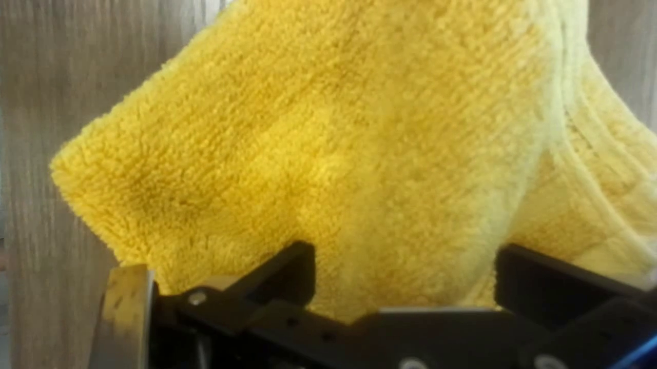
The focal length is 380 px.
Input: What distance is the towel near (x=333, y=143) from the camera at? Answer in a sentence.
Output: The camera is 0.13 m from the towel near (x=333, y=143).
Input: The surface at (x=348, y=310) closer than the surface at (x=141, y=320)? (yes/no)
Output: No
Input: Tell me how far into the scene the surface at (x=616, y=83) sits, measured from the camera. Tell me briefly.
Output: Approximately 0.13 m.
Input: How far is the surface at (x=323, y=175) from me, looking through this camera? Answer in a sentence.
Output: I'd estimate 0.13 m.
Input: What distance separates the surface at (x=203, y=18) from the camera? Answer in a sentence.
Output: The surface at (x=203, y=18) sits about 0.13 m away.
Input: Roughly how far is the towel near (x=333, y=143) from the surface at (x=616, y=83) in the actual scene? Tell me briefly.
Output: ~0.10 m
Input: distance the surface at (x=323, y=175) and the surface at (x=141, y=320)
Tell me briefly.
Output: Roughly 0.07 m.
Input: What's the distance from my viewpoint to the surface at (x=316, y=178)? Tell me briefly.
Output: 0.13 m.
